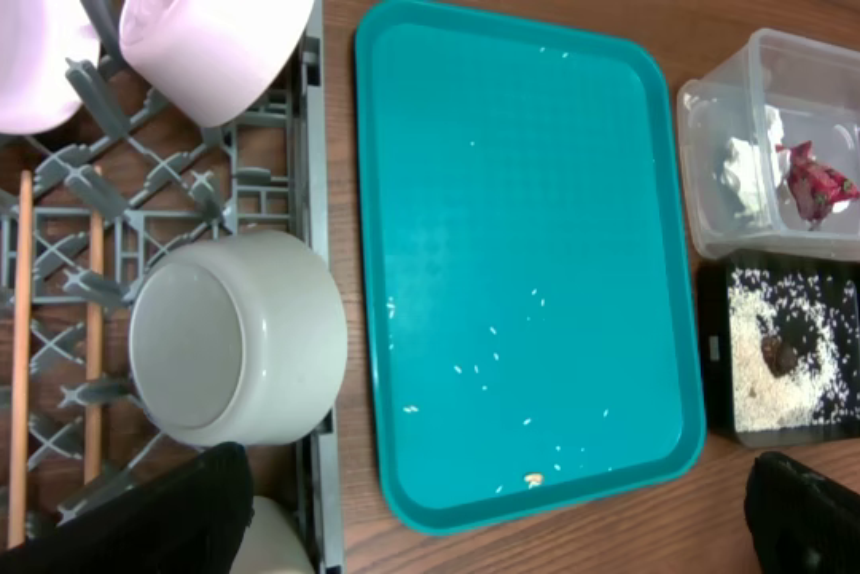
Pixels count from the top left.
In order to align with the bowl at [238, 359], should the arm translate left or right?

left

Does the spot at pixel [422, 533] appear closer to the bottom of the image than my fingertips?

yes

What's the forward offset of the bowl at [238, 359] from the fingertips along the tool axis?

5 inches

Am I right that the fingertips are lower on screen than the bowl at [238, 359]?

yes

